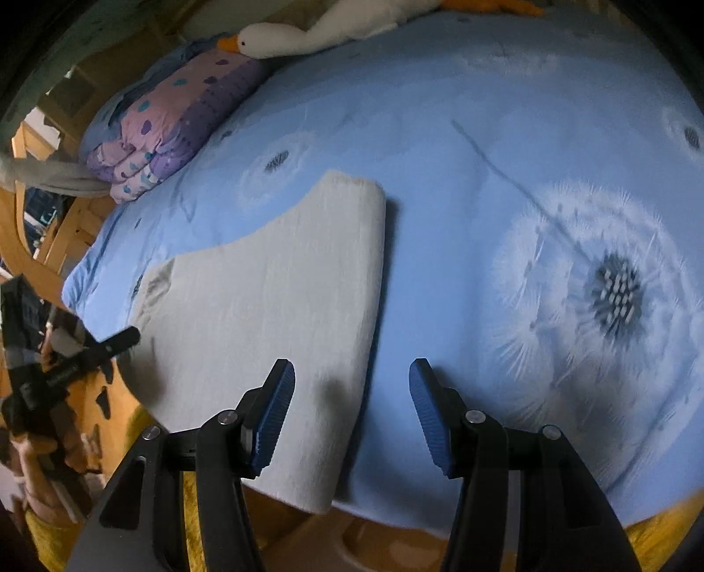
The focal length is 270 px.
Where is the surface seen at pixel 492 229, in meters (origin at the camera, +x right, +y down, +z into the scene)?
(0.080, -0.038, 0.136)

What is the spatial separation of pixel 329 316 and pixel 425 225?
0.08 meters

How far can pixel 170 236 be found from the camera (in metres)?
0.37

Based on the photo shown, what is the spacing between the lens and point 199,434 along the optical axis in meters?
0.06

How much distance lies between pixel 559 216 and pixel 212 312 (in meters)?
0.26

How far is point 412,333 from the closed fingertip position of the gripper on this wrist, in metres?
0.04

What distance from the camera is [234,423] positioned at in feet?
0.24

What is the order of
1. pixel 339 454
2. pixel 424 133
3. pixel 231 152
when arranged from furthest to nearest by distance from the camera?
pixel 231 152 > pixel 424 133 > pixel 339 454

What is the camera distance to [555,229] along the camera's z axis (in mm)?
118

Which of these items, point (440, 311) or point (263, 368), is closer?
point (440, 311)

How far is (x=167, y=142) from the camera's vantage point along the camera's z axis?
47.9 centimetres

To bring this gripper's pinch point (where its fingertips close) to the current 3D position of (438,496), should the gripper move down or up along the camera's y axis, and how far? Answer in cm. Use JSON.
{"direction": "down", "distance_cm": 5.7}

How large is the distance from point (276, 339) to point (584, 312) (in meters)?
0.18

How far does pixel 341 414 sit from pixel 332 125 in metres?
0.31

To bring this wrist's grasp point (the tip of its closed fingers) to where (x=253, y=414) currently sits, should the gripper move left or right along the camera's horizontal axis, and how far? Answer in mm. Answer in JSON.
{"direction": "left", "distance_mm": 33}

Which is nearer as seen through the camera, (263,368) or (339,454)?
(339,454)

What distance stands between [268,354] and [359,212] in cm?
11.0

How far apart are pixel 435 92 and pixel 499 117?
0.314ft

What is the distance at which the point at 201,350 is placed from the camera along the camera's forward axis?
0.647 feet

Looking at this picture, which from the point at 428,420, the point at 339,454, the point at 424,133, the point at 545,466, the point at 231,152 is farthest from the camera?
the point at 231,152

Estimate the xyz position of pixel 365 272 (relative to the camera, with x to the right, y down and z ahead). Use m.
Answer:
(0.008, -0.014, 0.159)

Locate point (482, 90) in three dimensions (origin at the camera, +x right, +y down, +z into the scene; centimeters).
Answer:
(14.0, -21.9, 20.1)

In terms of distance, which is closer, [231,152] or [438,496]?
[438,496]

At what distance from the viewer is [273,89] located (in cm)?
53.2

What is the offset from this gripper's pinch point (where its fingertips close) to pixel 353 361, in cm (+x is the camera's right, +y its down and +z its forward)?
(0.0, -0.2, 1.1)

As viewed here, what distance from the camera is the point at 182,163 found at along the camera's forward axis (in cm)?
55.2

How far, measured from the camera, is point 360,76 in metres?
0.34
